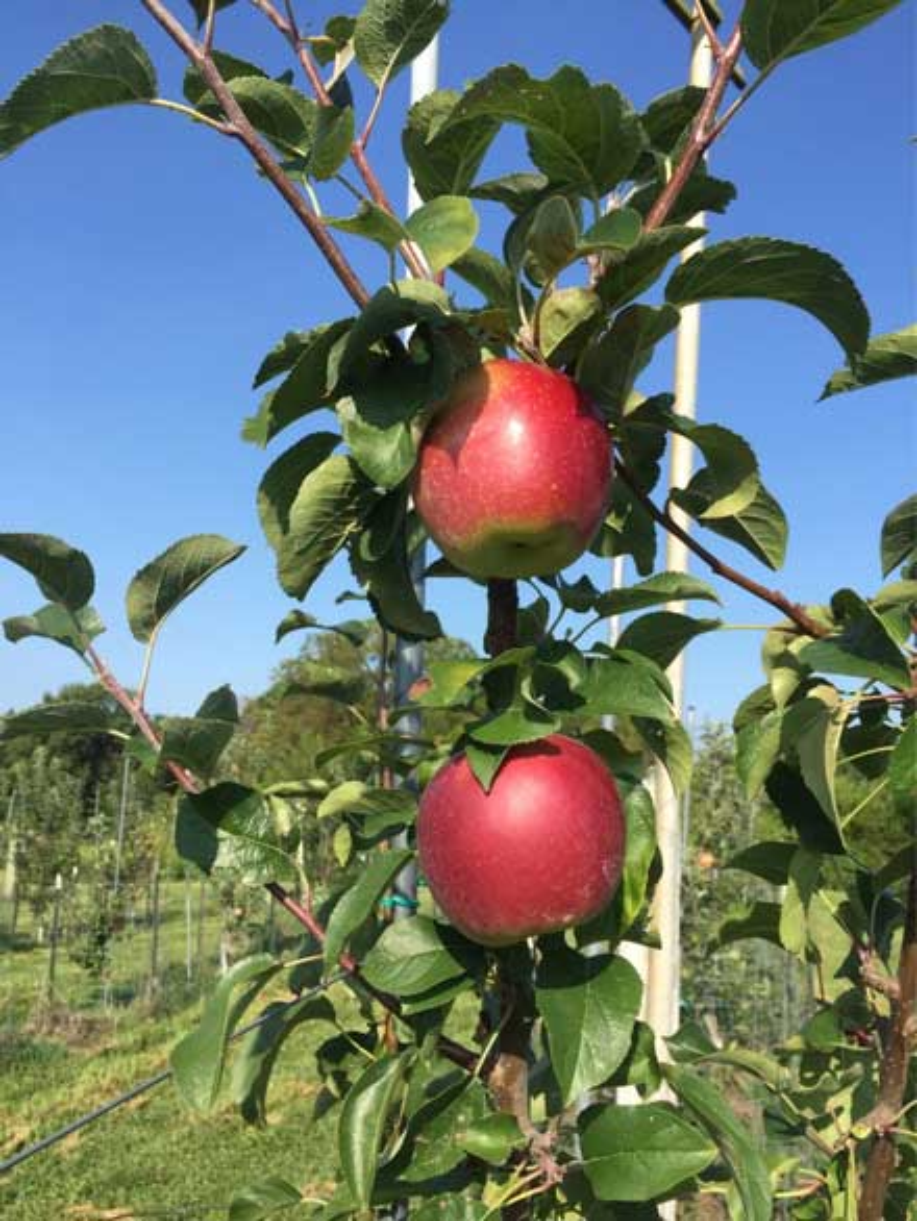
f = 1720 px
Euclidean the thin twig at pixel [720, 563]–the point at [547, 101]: 7.7 in
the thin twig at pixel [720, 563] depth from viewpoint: 27.1 in
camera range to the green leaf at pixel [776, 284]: 24.7 in
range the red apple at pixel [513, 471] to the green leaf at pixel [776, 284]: 4.7 in
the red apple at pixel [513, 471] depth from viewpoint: 24.6 in
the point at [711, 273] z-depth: 24.6 in
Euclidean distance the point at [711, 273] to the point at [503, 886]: 9.3 in
